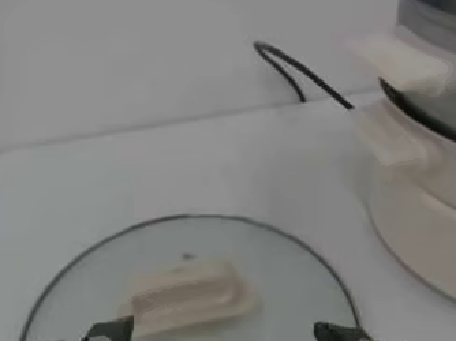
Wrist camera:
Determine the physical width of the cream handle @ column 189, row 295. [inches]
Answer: 2 in or so.
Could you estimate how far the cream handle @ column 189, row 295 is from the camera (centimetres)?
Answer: Roughly 34 cm from the viewpoint.
